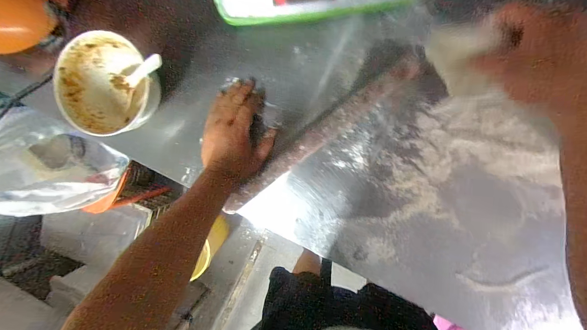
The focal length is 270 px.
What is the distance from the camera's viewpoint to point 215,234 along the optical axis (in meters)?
1.331

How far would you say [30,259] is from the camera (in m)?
1.201

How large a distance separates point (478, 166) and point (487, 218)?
8.8 centimetres

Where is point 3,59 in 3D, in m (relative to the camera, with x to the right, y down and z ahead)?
(-0.567, -0.206, 0.525)

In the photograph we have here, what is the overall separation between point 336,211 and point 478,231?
23.6cm

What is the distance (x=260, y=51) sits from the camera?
17.92 inches

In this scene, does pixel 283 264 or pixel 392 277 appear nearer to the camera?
pixel 392 277

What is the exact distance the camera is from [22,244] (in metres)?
1.189

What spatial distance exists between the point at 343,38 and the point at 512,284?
493 mm

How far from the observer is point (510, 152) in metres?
0.419

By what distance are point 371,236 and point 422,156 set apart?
0.522 feet

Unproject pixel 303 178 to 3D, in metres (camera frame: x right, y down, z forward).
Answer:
(0.017, 0.023, 0.450)

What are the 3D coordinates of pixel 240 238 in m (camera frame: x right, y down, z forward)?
(-0.270, 0.377, 1.367)

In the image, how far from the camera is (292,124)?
459 mm

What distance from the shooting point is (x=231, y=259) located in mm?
1400

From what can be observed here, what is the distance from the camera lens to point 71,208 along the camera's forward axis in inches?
30.23

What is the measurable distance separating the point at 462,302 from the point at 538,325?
0.128 m

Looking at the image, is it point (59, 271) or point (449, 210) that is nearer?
point (449, 210)

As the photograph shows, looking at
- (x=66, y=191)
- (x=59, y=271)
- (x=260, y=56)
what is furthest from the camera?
(x=59, y=271)

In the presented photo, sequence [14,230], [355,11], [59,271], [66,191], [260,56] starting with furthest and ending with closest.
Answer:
[59,271]
[14,230]
[66,191]
[260,56]
[355,11]

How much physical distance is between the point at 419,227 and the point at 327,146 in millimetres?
209

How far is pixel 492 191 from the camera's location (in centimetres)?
43.6

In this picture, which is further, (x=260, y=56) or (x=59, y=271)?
(x=59, y=271)
